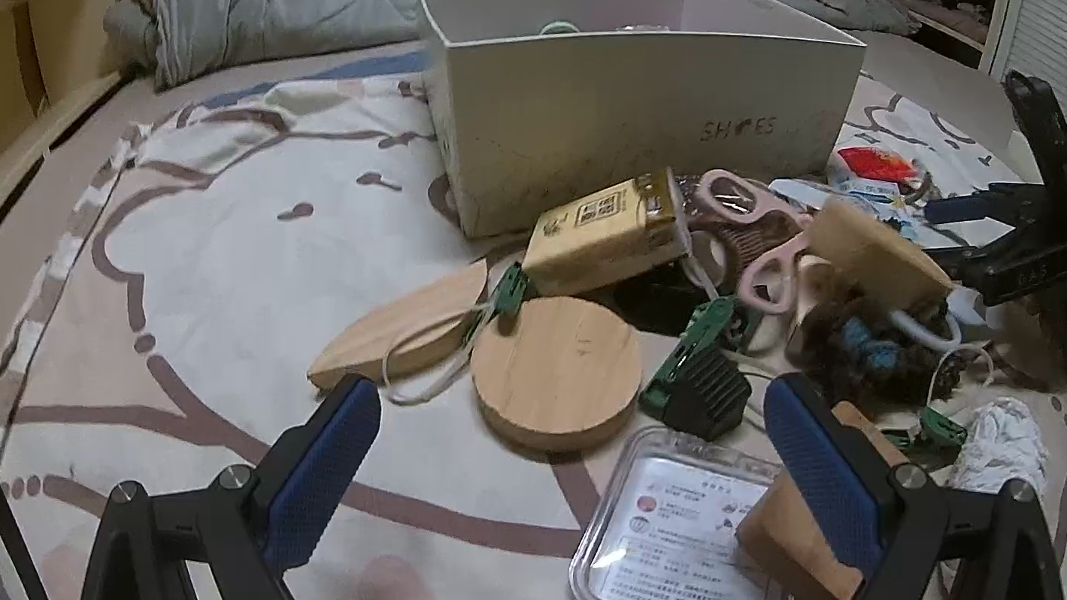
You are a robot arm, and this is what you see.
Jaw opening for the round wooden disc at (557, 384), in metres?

About 0.064 m, judging by the image.

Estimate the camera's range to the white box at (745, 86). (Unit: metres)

Maybe 0.256 m.

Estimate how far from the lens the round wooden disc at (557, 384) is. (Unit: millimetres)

The camera is 165 mm from the round wooden disc at (557, 384).

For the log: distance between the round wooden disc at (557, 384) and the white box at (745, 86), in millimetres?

Roughly 208 mm.

